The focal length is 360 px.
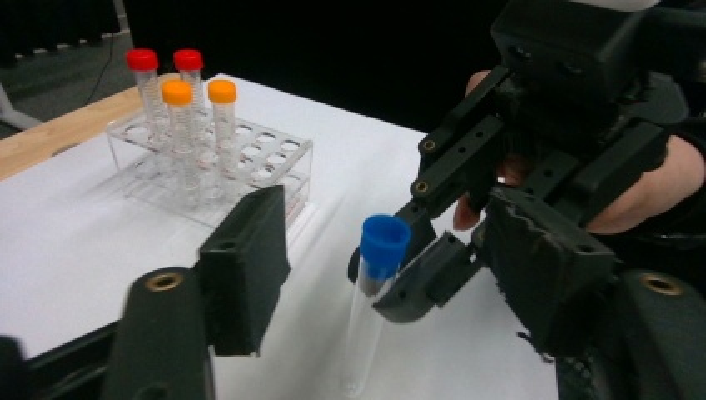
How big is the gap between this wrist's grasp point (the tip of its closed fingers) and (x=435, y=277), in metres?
0.034

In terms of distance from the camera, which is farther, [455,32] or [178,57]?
[455,32]

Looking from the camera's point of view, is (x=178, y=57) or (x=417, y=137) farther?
(x=417, y=137)

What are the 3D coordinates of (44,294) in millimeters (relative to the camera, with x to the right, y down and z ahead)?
(-219, 66, 254)

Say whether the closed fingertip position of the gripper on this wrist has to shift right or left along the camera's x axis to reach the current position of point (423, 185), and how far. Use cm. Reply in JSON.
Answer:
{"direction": "right", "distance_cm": 2.1}

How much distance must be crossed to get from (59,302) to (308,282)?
176 mm

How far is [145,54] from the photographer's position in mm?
286

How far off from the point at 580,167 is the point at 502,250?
70 mm

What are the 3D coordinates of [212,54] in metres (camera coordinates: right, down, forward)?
(-0.466, -0.485, 1.191)

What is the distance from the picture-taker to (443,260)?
0.131 metres

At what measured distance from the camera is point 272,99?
0.536 metres

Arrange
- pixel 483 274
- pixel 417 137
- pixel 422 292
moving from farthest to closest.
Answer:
pixel 417 137 → pixel 483 274 → pixel 422 292

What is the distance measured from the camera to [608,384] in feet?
0.203

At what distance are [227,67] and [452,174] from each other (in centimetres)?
120.6

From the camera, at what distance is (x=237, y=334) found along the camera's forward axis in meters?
0.077

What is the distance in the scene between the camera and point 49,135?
1.394 feet

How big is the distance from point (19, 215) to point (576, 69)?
0.408 meters

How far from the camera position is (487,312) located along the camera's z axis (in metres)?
0.297

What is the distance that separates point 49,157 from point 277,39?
75.2cm

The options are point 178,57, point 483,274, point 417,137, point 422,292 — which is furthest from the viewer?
point 417,137

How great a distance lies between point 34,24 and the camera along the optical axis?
1.791 m

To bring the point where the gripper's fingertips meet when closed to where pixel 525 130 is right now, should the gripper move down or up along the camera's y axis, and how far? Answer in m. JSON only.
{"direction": "up", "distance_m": 0.038}

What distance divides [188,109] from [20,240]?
173 millimetres

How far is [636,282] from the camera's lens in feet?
0.201

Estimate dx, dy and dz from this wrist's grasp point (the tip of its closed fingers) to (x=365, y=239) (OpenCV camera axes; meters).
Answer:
(-0.005, 0.005, 0.009)

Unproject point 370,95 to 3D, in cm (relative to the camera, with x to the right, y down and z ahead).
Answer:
(4.5, -27.3, 94.3)
